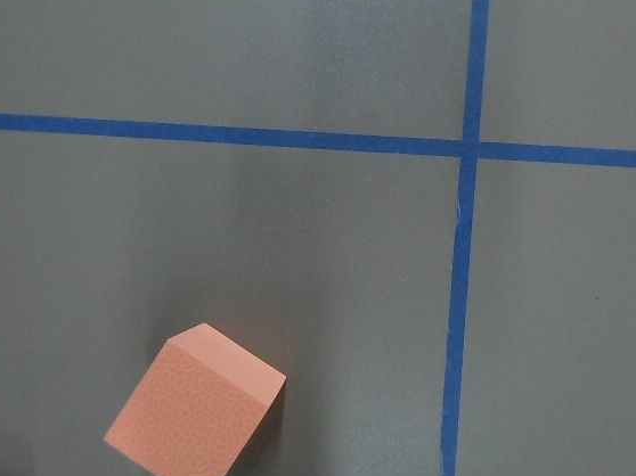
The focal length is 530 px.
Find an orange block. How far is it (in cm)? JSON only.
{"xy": [194, 426], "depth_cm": 25.1}
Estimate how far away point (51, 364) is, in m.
0.327
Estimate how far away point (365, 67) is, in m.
0.319
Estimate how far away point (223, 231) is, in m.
0.323
